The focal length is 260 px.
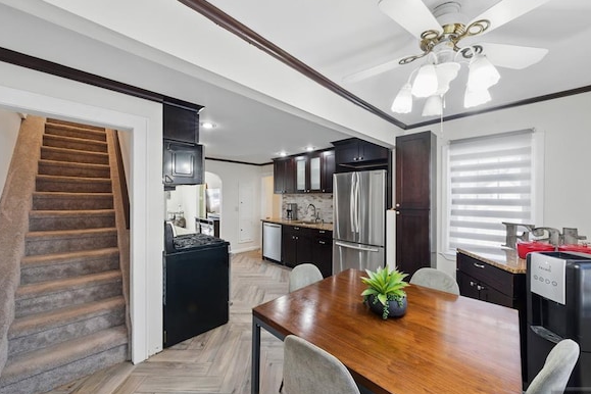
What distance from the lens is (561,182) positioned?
2.48 metres

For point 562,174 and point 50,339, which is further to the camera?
point 562,174

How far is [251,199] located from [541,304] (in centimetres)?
593

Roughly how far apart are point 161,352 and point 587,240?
3997 millimetres

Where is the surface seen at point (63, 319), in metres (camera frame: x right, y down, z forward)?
(-1.97, 1.04, 2.12)

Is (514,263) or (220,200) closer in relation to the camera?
(514,263)

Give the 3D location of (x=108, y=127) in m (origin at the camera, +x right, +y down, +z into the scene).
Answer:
(-1.53, -0.57, 2.07)

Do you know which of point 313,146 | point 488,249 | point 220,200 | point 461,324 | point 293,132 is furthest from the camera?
point 220,200

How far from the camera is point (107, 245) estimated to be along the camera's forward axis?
2846 mm

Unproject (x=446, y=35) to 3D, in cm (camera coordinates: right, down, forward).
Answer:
(75, -80, 130)

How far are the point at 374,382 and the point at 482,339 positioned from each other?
64 cm

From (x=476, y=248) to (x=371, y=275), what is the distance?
2.23m

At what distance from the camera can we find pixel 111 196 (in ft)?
10.8

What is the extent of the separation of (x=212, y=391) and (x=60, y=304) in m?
1.62

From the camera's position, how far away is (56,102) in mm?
1761

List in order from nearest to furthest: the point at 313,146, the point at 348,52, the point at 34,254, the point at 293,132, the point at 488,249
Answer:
the point at 348,52, the point at 34,254, the point at 488,249, the point at 293,132, the point at 313,146

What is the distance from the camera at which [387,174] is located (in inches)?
146

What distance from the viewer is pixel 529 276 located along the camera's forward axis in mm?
1731

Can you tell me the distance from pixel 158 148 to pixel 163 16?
1356 millimetres

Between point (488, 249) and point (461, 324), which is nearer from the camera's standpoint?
point (461, 324)

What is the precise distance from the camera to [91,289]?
242cm

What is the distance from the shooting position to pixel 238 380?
203 centimetres

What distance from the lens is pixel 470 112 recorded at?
3033 millimetres
